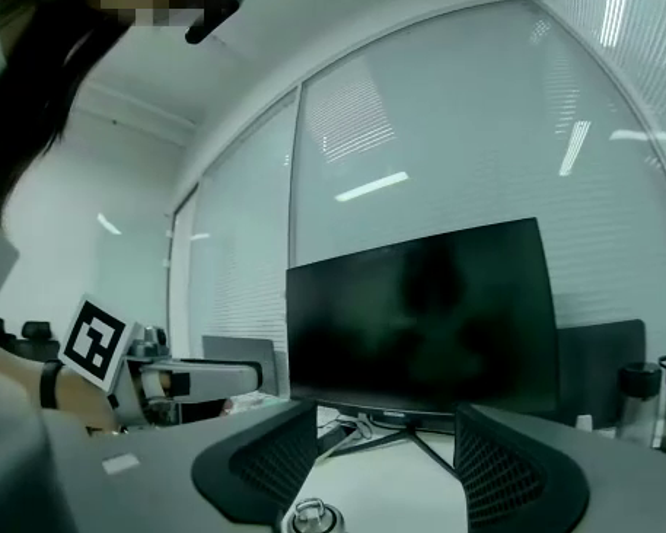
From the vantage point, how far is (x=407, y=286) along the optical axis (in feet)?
1.35

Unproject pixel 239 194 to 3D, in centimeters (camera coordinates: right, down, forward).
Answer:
(-55.7, -42.8, 129.9)

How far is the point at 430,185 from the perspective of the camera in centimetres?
57.1

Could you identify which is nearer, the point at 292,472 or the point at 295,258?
the point at 292,472

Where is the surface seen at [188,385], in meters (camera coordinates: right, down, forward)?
(-0.121, 0.090, 0.153)

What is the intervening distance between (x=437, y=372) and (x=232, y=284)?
43.97 inches

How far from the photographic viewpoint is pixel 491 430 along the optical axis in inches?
1.89

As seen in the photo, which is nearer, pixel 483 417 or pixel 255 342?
pixel 483 417

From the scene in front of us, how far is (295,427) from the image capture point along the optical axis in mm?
71

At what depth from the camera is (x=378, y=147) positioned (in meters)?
0.71

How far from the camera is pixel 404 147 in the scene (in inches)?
25.49

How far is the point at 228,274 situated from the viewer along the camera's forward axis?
123.3cm

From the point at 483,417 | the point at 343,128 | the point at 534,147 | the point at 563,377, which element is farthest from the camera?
the point at 343,128

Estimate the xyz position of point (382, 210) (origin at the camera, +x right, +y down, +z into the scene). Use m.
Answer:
(0.146, -0.174, 0.656)

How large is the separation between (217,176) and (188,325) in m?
1.16

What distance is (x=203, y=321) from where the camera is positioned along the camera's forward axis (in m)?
1.43

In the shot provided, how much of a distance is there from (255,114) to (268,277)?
1.18m

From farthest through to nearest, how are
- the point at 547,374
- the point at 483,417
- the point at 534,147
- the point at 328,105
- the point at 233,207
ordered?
1. the point at 233,207
2. the point at 328,105
3. the point at 534,147
4. the point at 547,374
5. the point at 483,417

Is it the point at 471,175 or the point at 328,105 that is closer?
the point at 471,175

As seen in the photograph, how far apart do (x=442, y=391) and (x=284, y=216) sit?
86.5cm

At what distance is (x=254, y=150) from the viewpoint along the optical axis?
1307mm

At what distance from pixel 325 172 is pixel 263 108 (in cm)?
93.7

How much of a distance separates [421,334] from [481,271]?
16.1 centimetres
